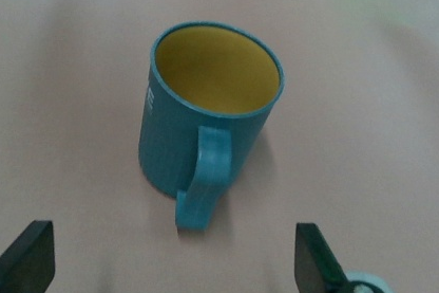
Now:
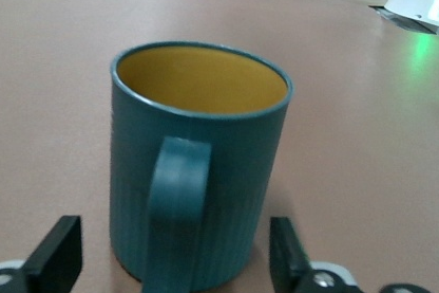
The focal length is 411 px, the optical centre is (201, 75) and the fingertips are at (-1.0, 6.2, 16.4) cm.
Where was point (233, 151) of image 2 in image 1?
[243, 129]
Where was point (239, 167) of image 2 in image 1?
[246, 139]
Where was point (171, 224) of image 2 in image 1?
[207, 186]
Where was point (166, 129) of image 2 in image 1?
[201, 121]
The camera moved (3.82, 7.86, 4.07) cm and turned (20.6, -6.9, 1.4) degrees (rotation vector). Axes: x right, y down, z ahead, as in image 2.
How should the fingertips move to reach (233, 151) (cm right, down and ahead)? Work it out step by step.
In image 1: (243, 129)
Lens distortion: small
With the camera's turn undone = (243, 129) rotated by (-20.6, 6.9, -1.4) degrees = (307, 296)
Disparity in y = 296 - 151 = 145 px
Pixels from centre = 296 - 75 = 221 px
Depth = (focal length × move down - pixels from centre × move ahead) / disparity = (411 × 7.86 - 221 × 4.07) / 145 = (3230.46 - 899.47) / 145 = 2330.99 / 145 = 16.1 cm
Right of the camera = (x - centre x) × depth / focal length = (233 - 201) × 16.1 / 411 = 1.3 cm
Down from the camera = (y - centre y) × depth / focal length = (151 - 75) × 16.1 / 411 = 3.0 cm
From the fingertips = (right, down, depth) - fingertips = (1.3, 3.0, 16.1) - (-1.0, 6.2, 16.4) = (2.3, -3.2, -0.3) cm
If I closed now, would that point be between the fingertips? no
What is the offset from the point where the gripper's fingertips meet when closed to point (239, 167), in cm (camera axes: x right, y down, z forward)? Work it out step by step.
In image 1: (246, 139)
Lens distortion: small
With the camera's turn undone = (246, 139) rotated by (-20.6, 6.9, -1.4) degrees = (311, 309)
Disparity in y = 309 - 167 = 142 px
Pixels from centre = 309 - 75 = 234 px
Depth = (focal length × move down - pixels from centre × move ahead) / disparity = (411 × 7.86 - 234 × 4.07) / 142 = (3230.46 - 952.38) / 142 = 2278.08 / 142 = 16.0 cm
Right of the camera = (x - centre x) × depth / focal length = (239 - 201) × 16.0 / 411 = 1.5 cm
Down from the camera = (y - centre y) × depth / focal length = (167 - 75) × 16.0 / 411 = 3.6 cm
From the fingertips = (right, down, depth) - fingertips = (1.5, 3.6, 16.0) - (-1.0, 6.2, 16.4) = (2.5, -2.6, -0.4) cm
If I closed now, would that point be between the fingertips? no
